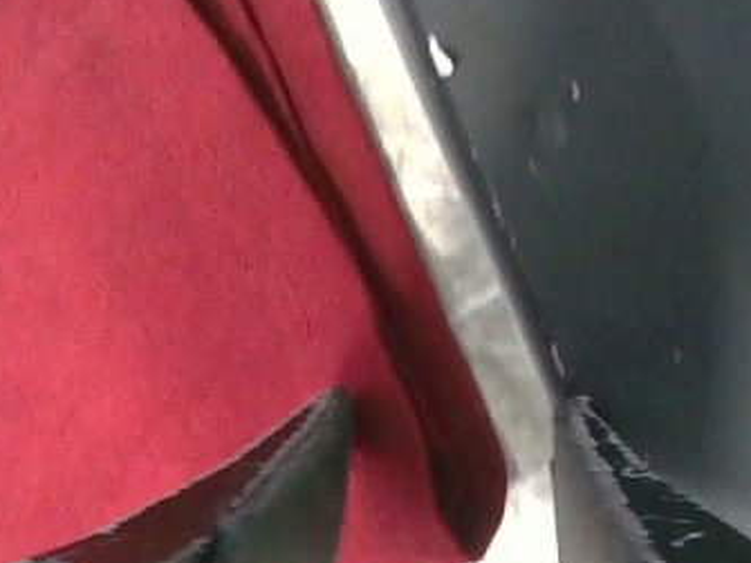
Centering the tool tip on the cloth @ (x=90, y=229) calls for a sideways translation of 2.8 inches to the left.
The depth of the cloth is 6.7 inches.
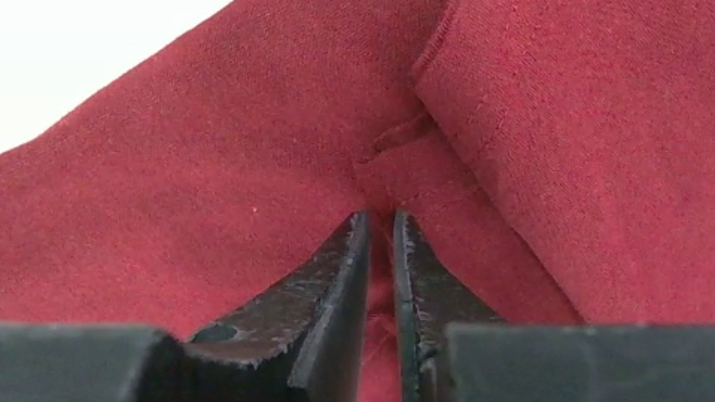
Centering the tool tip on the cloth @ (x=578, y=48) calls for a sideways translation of 1.9 inches to the right.
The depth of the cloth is 5.6 inches.
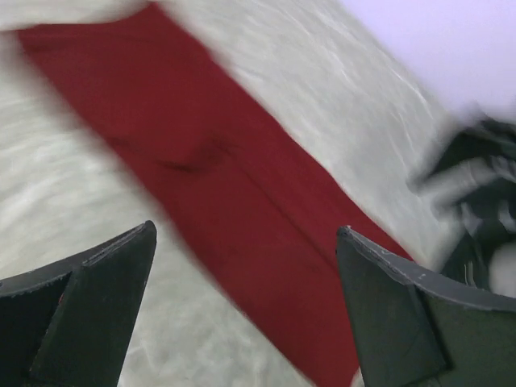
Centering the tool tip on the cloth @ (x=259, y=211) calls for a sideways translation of 0.3 inches to the right.
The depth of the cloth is 16.7 inches.
